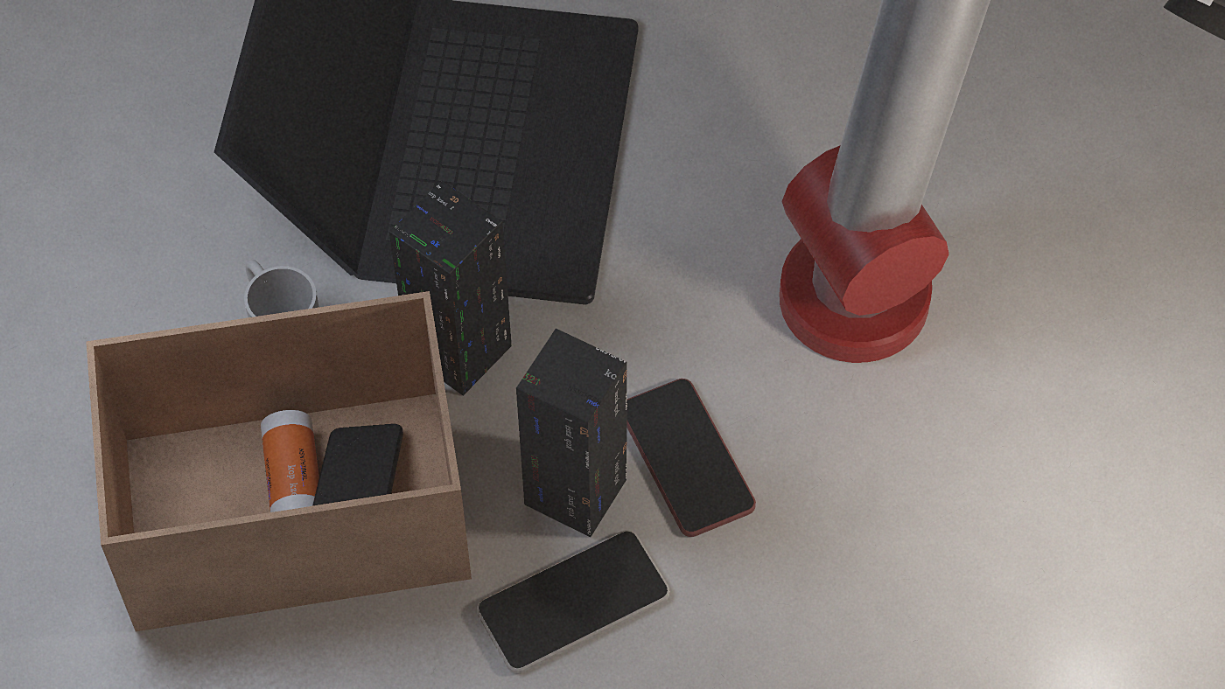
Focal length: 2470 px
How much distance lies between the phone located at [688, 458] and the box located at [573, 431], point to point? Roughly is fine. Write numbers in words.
Twenty-one centimetres.

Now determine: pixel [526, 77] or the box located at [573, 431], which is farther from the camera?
Pixel [526, 77].

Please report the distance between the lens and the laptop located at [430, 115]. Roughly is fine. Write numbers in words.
Two hundred forty-six centimetres.

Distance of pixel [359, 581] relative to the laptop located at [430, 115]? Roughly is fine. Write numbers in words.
Fifty-two centimetres.

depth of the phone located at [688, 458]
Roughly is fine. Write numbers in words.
Two hundred twenty-six centimetres.

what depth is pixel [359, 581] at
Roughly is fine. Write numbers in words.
Two hundred seventeen centimetres.

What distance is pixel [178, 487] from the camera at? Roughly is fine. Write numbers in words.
Two hundred twenty-five centimetres.

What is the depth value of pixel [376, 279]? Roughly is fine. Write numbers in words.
Two hundred thirty-seven centimetres.

